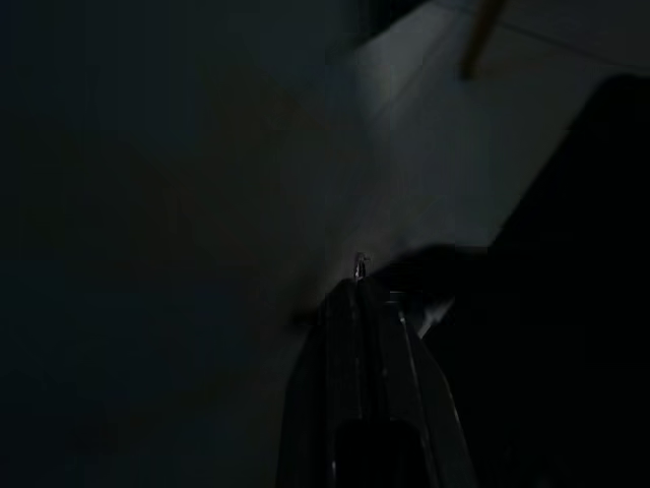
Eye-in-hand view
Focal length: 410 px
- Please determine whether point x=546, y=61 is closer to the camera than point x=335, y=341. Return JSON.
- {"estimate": false}
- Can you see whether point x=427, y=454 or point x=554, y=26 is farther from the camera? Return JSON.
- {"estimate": "point x=554, y=26"}
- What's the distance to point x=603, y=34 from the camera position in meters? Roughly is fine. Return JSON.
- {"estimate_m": 0.81}
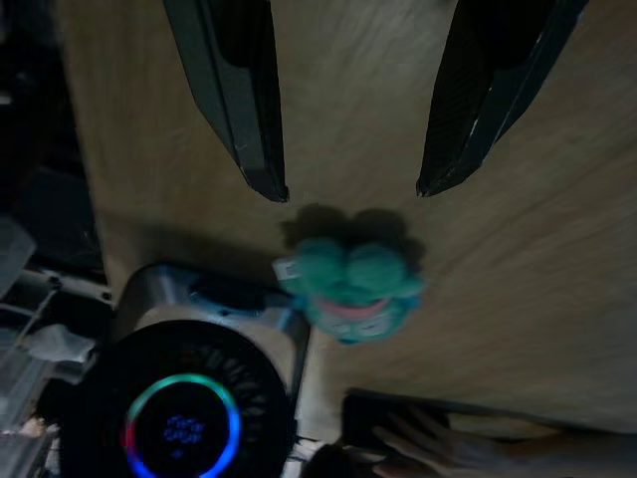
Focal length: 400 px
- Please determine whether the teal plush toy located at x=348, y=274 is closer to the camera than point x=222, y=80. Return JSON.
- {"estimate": false}
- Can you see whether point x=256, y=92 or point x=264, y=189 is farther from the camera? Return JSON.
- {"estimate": "point x=264, y=189"}
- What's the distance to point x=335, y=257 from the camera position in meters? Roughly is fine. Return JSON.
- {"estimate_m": 0.24}
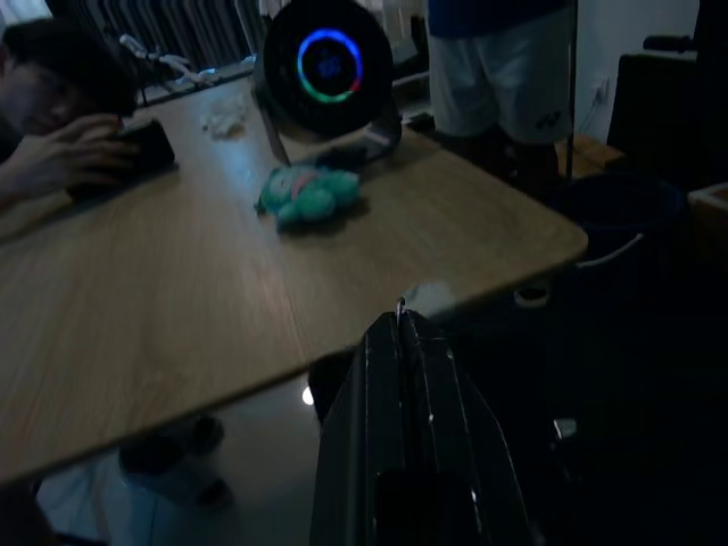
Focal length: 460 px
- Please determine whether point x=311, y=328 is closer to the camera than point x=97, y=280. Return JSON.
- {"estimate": true}
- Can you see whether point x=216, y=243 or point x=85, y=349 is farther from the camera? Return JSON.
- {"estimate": "point x=216, y=243"}
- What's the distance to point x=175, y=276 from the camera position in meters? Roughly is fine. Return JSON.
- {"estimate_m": 0.41}
